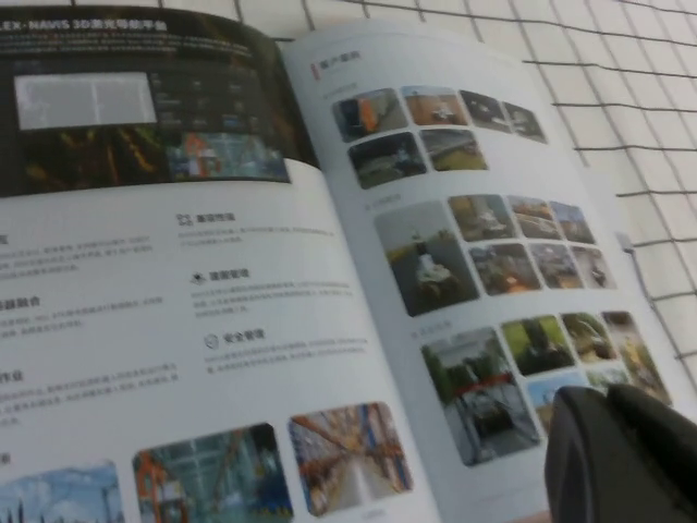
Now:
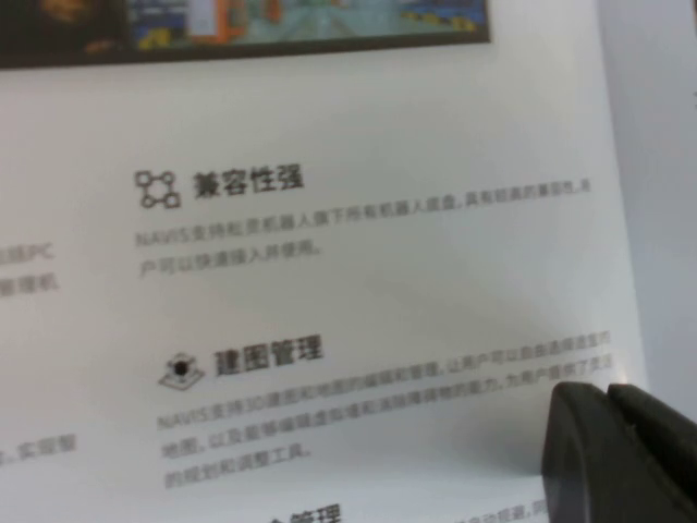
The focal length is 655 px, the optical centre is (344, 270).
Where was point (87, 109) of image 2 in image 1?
[159, 196]
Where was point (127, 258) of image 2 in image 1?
[176, 242]
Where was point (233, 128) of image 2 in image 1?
[208, 202]
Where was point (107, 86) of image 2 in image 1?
[165, 189]
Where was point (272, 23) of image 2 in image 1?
[218, 171]
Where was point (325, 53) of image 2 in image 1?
[238, 179]
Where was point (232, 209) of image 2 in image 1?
[210, 226]
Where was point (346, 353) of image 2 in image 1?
[257, 275]
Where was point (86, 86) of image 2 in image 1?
[158, 189]
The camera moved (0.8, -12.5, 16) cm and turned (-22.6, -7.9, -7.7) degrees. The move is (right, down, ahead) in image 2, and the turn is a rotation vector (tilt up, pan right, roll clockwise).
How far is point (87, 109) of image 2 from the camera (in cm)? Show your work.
Same point in image 1: (159, 196)
Lens distortion: small
With the camera's turn undone = (159, 196) rotated by (22.6, 7.9, 7.7) degrees = (267, -109)
Shift in y = -109 - 109 = -218 px
Pixels from centre = -109 - 270 = -379 px
Depth = (focal length * move down - pixels from centre * move ahead) / shift = (655 * (-12.5) - (-379) * 16) / (-218) = (-8187.5 - (-6064)) / (-218) = -2123.5 / (-218) = 9.7 cm
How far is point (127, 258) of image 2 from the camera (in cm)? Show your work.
Same point in image 1: (176, 242)
Lens distortion: small
With the camera's turn undone = (176, 242) rotated by (22.6, 7.9, 7.7) degrees = (282, -50)
Shift in y = -50 - 258 = -308 px
Pixels from centre = -50 - 270 = -320 px
Depth = (focal length * move down - pixels from centre * move ahead) / shift = (655 * (-12.5) - (-320) * 16) / (-308) = (-8187.5 - (-5120)) / (-308) = -3067.5 / (-308) = 10.0 cm
